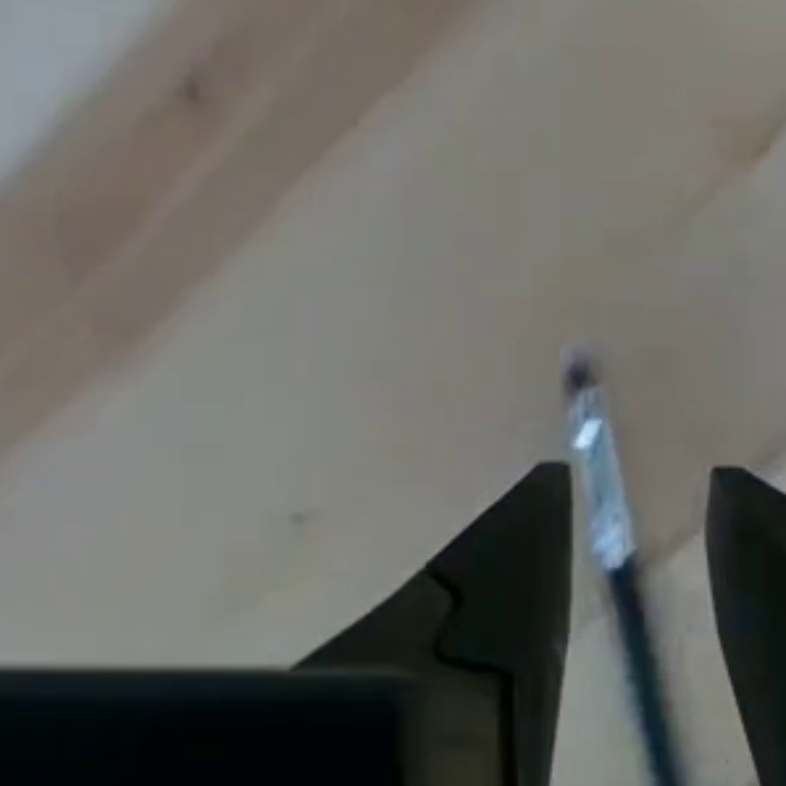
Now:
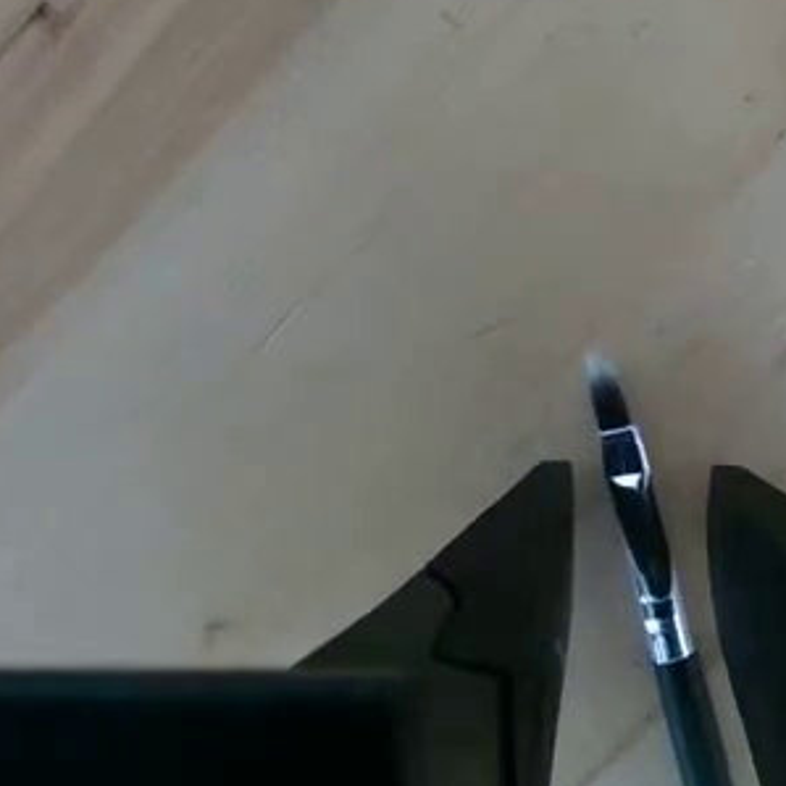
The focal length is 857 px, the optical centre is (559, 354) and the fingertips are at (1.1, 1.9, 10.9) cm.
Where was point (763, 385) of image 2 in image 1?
[698, 365]
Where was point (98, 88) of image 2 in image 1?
[224, 143]
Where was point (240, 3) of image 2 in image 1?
[322, 90]
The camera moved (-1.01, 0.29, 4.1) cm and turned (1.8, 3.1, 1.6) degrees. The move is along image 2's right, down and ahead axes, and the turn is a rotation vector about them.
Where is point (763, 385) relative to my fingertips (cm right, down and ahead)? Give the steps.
In image 1: (698, 365)
Lens distortion: small
Without the rotation = (698, 365) rotated by (-1.8, -3.1, -1.6) degrees = (652, 389)
Parallax in x = 652 - 763 = -111 px
Pixels from centre = 652 - 559 = 93 px
Depth = (focal length * move right - pixels from centre * move ahead) / parallax = (857 * (-1.01) - 93 * 4.1) / (-111) = (-865.57 - 381.3) / (-111) = -1246.87 / (-111) = 11.2 cm
Right of the camera = (x - centre x) * depth / focal length = (763 - 559) * 11.2 / 857 = 2.7 cm
Down from the camera = (y - centre y) * depth / focal length = (385 - 354) * 11.2 / 857 = 0.4 cm
From the fingertips = (right, down, depth) - fingertips = (2.7, 0.4, 11.2) - (1.1, 1.9, 10.9) = (1.6, -1.5, 0.3) cm
Between the fingers? maybe
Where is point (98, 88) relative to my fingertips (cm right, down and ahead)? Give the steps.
In image 1: (224, 143)
Lens distortion: small
Without the rotation = (224, 143) rotated by (-1.8, -3.1, -1.6) degrees = (166, 177)
Parallax in y = 177 - 88 = 89 px
Pixels from centre = 177 - 354 = -177 px
Depth = (focal length * move down - pixels from centre * move ahead) / parallax = (857 * 0.29 - (-177) * 4.1) / 89 = (248.53 - (-725.7)) / 89 = 974.23 / 89 = 10.9 cm
Right of the camera = (x - centre x) * depth / focal length = (98 - 559) * 10.9 / 857 = -5.9 cm
Down from the camera = (y - centre y) * depth / focal length = (88 - 354) * 10.9 / 857 = -3.4 cm
From the fingertips = (right, down, depth) - fingertips = (-5.9, -3.4, 10.9) - (1.1, 1.9, 10.9) = (-7.0, -5.3, 0.0) cm
Between the fingers? no
